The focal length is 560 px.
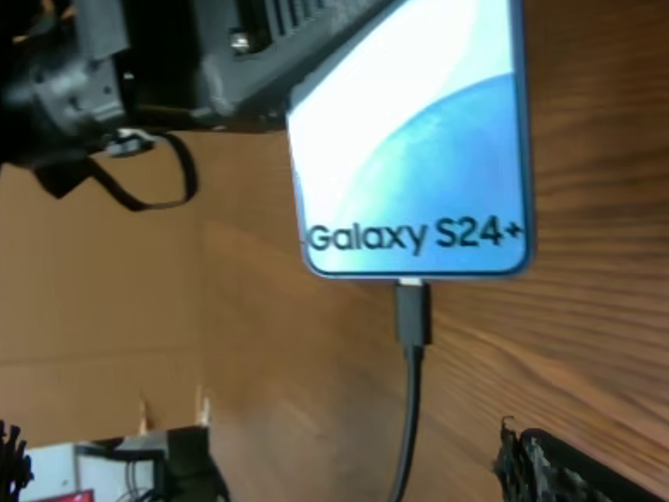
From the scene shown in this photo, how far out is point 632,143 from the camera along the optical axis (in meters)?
0.251

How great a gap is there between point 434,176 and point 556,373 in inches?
6.49

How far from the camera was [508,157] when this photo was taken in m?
0.163

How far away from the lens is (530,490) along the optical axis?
0.094 m

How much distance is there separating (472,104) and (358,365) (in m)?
0.332

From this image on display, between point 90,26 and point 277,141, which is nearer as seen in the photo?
point 90,26

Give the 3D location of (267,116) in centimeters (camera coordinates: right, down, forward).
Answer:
(-2.4, -4.8, 19.7)

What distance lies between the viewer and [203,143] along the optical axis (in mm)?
881

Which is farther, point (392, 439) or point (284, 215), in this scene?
point (284, 215)

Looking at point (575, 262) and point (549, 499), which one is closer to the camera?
point (549, 499)

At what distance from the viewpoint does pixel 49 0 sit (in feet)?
0.727

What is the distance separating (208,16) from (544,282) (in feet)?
0.690

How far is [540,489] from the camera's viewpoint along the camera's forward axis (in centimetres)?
9.1

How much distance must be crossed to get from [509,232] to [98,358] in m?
0.845

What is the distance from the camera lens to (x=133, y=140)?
22.1 cm

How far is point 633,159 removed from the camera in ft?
0.822

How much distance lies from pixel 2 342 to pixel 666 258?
2.875 ft

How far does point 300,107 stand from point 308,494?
19.06 inches

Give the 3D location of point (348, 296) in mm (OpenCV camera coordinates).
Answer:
(10, 38, 476)

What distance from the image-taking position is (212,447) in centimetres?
91.4

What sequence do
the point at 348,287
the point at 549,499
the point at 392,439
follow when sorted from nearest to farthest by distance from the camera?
the point at 549,499, the point at 392,439, the point at 348,287

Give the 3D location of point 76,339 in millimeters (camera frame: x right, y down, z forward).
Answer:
(-414, 142, 854)

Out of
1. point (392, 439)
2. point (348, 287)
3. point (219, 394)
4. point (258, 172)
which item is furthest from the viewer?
point (219, 394)
